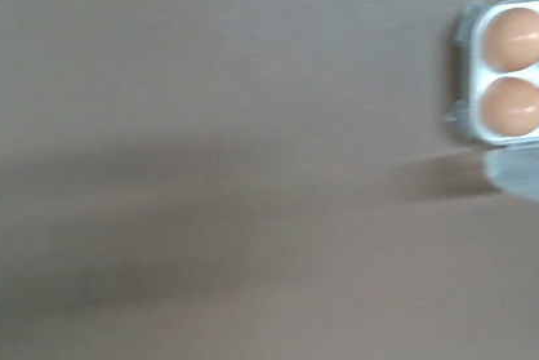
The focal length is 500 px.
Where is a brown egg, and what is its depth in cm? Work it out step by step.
Pixel: (520, 34)
Endpoints: (517, 8), (517, 70)
Apparent size = 70 - 8 = 62 px
True size: about 4.0 cm
Distance from the camera = focal length * true size / apparent size = 500 * 4.0 / 62 = 32.3 cm
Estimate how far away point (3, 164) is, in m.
0.38
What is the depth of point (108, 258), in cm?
40.7
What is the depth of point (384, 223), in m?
0.42
